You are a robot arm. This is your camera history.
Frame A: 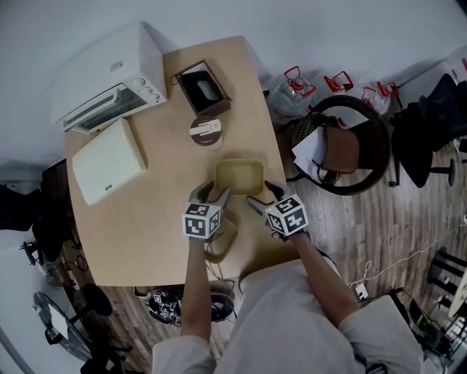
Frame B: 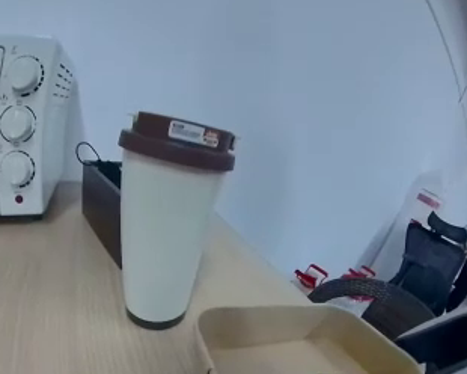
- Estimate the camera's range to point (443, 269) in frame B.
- Approximately 1.175 metres.
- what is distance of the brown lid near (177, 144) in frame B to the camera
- Approximately 0.150 metres.
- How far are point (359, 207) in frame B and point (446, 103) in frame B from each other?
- Approximately 1.213 metres.
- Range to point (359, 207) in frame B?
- Approximately 1.207 metres.
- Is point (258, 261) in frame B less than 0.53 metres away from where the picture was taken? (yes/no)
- Yes.
